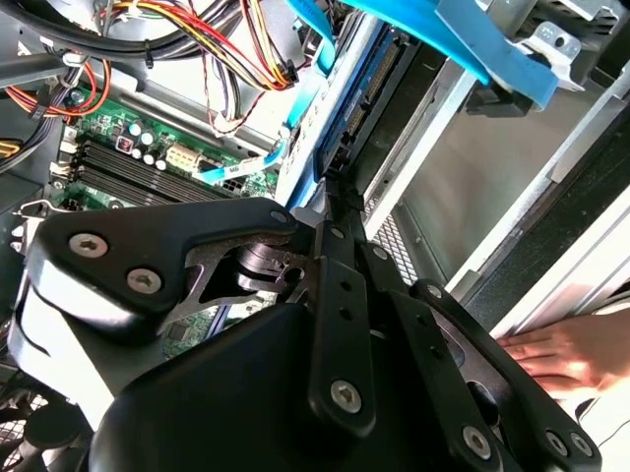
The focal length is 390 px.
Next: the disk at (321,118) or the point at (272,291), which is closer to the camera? The point at (272,291).
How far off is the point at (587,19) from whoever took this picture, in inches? 4.6 in.
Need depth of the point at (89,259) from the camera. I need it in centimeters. 6.9 cm.
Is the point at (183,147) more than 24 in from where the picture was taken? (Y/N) N.
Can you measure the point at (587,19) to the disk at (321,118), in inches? 3.5 in.
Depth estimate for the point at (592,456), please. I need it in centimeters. 8.2 cm.
